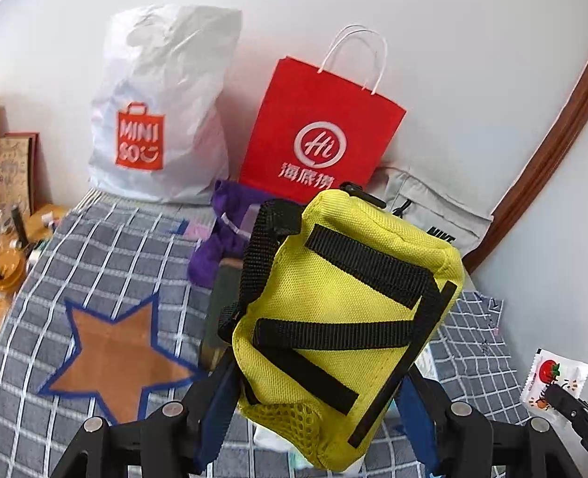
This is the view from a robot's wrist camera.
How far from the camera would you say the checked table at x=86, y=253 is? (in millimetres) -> 325
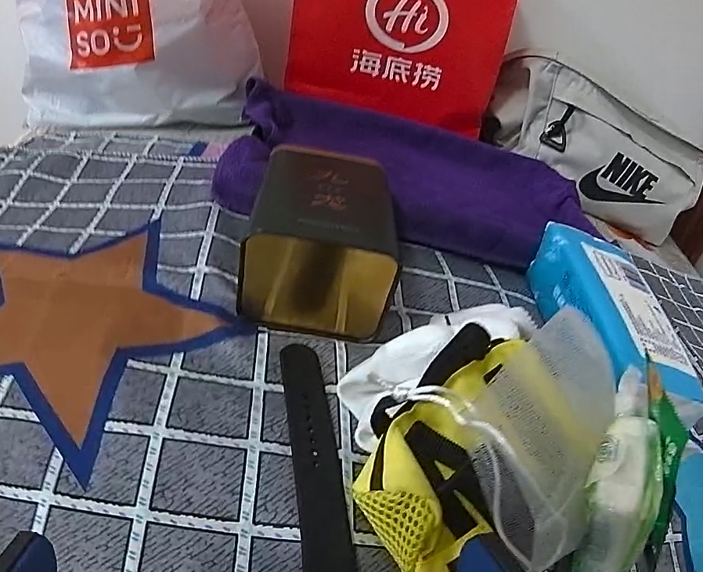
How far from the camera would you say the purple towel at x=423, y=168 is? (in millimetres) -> 491
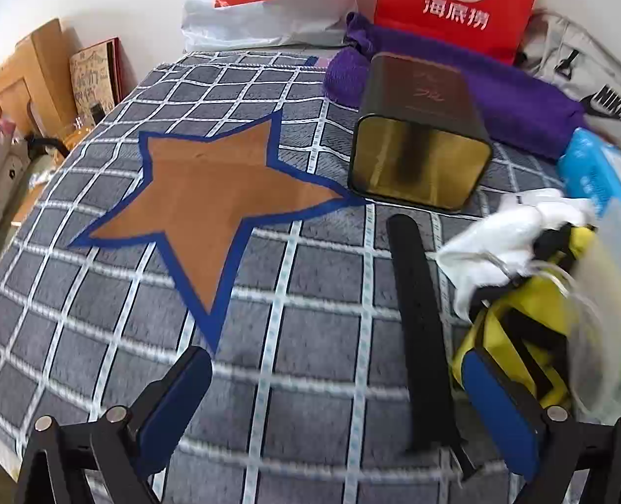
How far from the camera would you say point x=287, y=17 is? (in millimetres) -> 294
